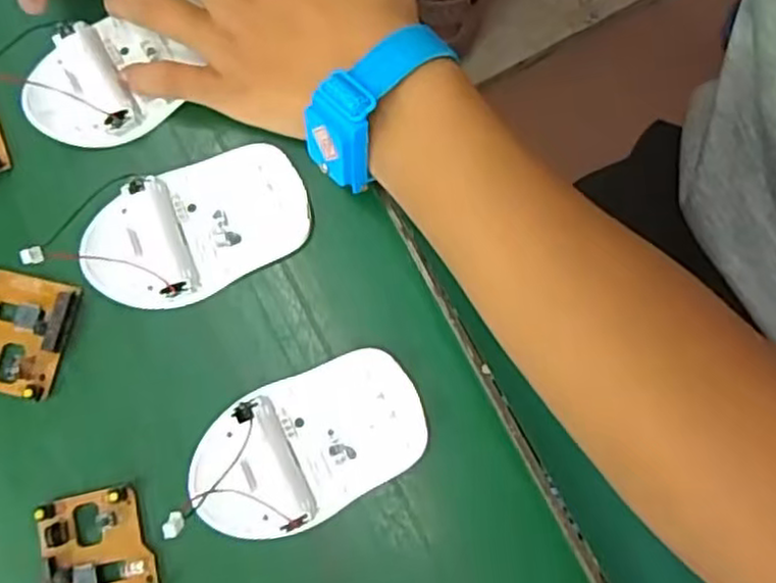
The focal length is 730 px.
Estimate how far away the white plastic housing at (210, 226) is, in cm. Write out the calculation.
Endpoints: (79, 269), (308, 194)
Actual size ≈ 10.5 cm
Size in the image = √((308 − 79)² + (269 − 194)²) = 241 px
Depth = focal length × actual size / size in the image = 730 × 10.5 / 241 = 31.8 cm
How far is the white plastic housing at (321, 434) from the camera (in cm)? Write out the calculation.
Endpoints: (194, 512), (414, 385)
Actual size ≈ 10.4 cm
Size in the image = √((414 − 194)² + (512 − 385)²) = 254 px
Depth = focal length × actual size / size in the image = 730 × 10.4 / 254 = 29.9 cm
